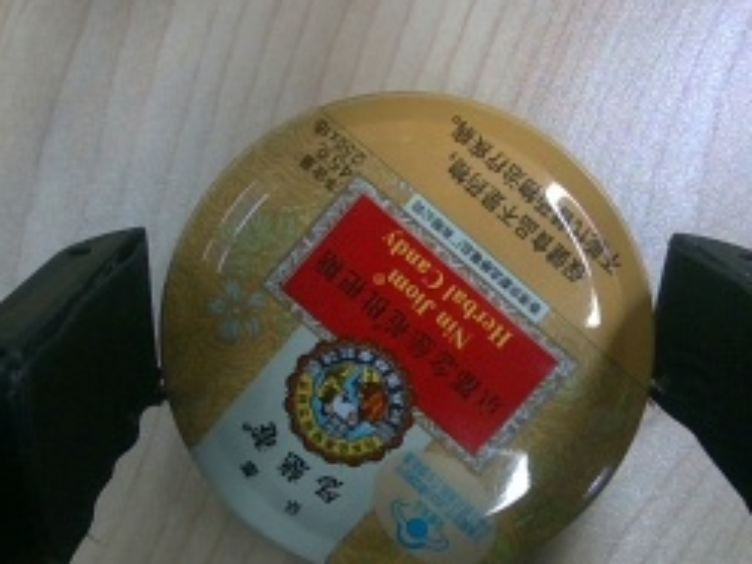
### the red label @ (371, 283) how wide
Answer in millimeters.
13 millimeters.

